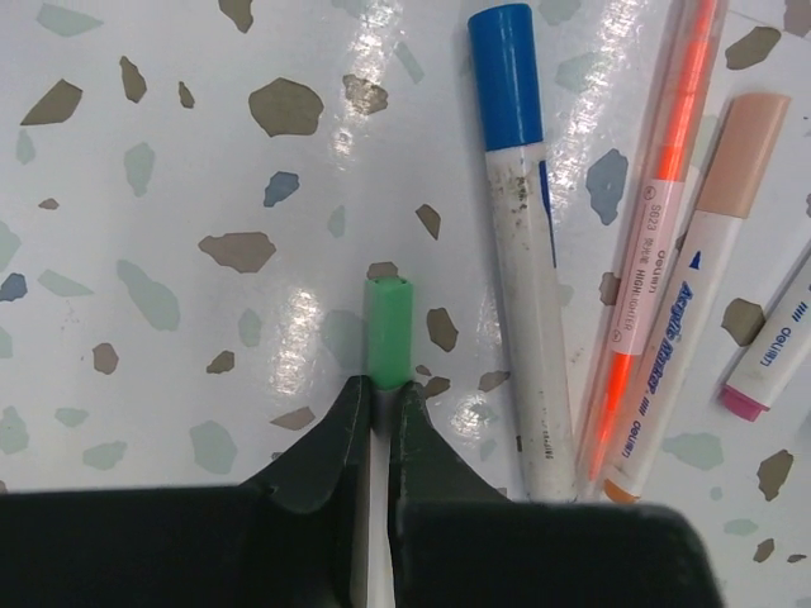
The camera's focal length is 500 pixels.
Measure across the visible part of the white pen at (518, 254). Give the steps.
True span ≈ 1.4 cm
Endpoints: (498, 257), (553, 251)
Apparent span = √((553 − 498)² + (257 − 251)²) = 55 px
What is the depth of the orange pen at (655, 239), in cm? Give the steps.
True span ≈ 1.0 cm
Endpoints: (631, 234), (670, 243)
Apparent span = √((670 − 631)² + (243 − 234)²) = 40 px
Distance from the camera = focal length × true span ÷ apparent span = 500 × 1.0 ÷ 40 = 12.5 cm
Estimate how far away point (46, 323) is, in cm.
14.5
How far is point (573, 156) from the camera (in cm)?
13.3
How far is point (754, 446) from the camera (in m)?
0.159
